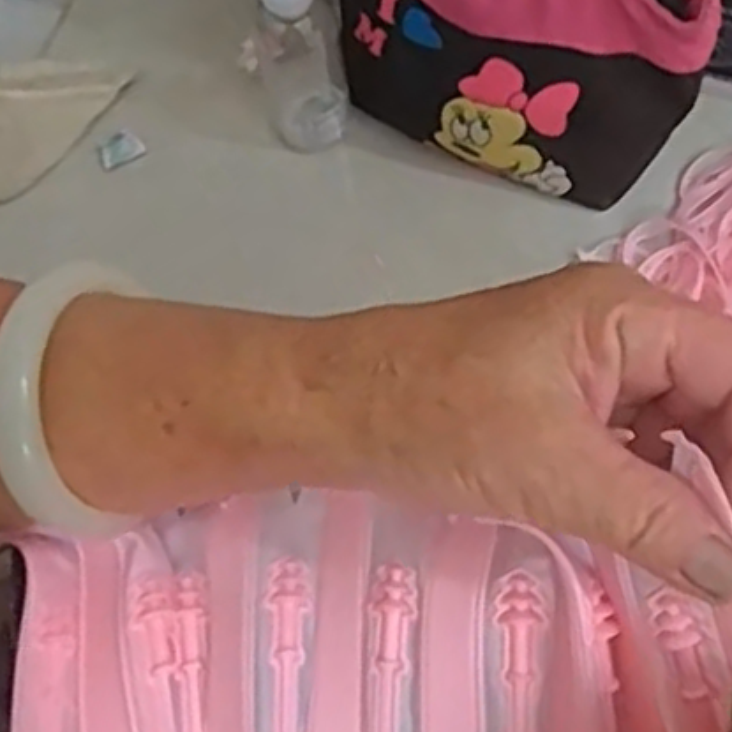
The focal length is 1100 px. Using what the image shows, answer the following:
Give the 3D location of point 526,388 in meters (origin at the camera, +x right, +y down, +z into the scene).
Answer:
(0.036, 0.005, 0.244)

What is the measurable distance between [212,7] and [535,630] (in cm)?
68.1

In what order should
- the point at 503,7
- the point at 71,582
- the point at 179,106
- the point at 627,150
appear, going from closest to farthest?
the point at 71,582, the point at 503,7, the point at 627,150, the point at 179,106

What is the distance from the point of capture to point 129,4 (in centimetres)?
85.9

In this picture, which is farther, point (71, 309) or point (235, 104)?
point (235, 104)

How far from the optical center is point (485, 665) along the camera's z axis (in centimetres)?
28.9

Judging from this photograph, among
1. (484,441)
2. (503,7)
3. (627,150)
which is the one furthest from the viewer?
(627,150)

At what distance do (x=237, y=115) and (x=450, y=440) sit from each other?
24.72 inches

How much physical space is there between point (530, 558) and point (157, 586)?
10.5cm

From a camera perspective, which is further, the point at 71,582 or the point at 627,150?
the point at 627,150

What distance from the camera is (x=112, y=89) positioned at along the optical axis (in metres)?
0.818

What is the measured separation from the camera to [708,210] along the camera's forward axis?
752 millimetres

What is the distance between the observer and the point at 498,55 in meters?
0.660

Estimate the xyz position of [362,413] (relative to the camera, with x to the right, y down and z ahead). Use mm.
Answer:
(0, 10, 252)

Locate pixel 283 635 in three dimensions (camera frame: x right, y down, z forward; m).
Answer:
(-0.022, 0.072, 0.309)

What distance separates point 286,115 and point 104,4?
0.179 meters

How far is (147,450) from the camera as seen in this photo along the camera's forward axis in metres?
0.281

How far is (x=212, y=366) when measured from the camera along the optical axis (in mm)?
271

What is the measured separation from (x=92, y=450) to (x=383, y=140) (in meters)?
0.552

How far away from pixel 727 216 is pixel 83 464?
572mm

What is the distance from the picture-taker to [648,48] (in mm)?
621

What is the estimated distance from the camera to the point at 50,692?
1.010ft
